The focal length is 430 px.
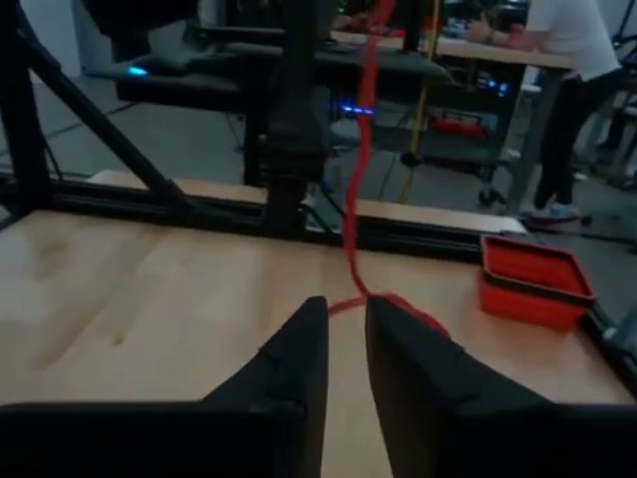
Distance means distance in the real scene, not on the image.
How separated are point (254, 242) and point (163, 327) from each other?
0.633 feet

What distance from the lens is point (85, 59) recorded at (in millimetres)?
4466

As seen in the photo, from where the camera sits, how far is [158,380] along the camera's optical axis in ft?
1.16

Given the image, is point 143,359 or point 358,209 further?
point 358,209

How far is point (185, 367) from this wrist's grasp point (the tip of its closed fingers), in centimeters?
30.3

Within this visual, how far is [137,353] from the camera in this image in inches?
14.80

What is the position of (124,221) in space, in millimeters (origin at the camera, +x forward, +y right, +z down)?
(591, -272, -25)

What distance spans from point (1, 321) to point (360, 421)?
342 millimetres

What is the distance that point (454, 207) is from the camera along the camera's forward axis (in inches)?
104.42

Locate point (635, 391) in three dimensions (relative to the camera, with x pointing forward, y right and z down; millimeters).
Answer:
(393, 287, 138)

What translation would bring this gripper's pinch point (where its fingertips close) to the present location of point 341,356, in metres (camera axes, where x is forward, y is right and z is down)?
(0.293, 0.014, 0.091)

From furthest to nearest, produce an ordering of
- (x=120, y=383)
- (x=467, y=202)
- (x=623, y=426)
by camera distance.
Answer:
(x=467, y=202) → (x=120, y=383) → (x=623, y=426)

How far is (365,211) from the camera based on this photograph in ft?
2.25

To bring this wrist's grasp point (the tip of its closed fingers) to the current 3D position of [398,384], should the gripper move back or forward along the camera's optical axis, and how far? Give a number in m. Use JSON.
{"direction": "back", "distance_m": 0.034}

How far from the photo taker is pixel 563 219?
8.608 ft

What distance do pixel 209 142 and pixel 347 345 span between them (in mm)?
3078

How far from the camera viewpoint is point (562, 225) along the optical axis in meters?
2.66

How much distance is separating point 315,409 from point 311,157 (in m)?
0.49

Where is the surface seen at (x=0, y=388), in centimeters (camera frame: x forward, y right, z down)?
(32.8, -25.1, 11.8)

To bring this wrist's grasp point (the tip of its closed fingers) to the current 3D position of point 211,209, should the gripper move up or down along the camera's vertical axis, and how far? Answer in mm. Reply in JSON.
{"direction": "up", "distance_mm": 61}

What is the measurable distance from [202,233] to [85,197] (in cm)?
19.3

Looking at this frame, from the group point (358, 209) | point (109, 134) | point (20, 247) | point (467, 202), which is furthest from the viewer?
point (467, 202)

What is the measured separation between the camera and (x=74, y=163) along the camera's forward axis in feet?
8.73

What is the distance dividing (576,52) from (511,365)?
2294mm

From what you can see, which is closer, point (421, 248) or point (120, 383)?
point (120, 383)

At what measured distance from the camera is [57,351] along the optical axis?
369mm

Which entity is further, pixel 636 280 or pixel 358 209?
pixel 636 280
